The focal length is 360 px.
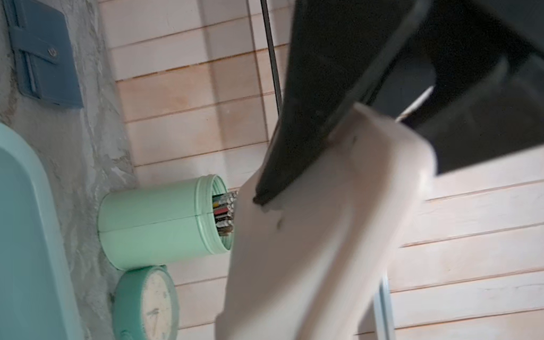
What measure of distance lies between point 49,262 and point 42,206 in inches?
1.10

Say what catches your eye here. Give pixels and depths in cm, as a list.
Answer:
- blue wallet [41,48]: 41.7 cm

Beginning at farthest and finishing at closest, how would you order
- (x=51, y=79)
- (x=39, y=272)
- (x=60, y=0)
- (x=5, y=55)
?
1. (x=60, y=0)
2. (x=51, y=79)
3. (x=5, y=55)
4. (x=39, y=272)

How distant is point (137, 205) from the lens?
47.4 centimetres

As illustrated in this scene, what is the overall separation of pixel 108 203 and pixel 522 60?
0.505m

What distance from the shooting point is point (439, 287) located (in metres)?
0.596

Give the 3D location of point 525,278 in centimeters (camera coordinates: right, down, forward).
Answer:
(43.5, 17.5, 58.2)

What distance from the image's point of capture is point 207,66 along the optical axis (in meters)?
0.647

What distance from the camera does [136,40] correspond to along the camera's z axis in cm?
65.1

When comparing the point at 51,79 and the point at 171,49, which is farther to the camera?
the point at 171,49

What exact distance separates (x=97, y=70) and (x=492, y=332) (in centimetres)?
76.0

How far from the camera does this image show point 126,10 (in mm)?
650

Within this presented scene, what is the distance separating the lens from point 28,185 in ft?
0.609

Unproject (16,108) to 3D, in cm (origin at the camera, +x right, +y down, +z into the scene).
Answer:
(-26.1, -5.6, 38.2)

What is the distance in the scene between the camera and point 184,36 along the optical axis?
0.647 metres

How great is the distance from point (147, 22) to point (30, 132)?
12.80 inches

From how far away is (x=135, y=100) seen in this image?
654mm
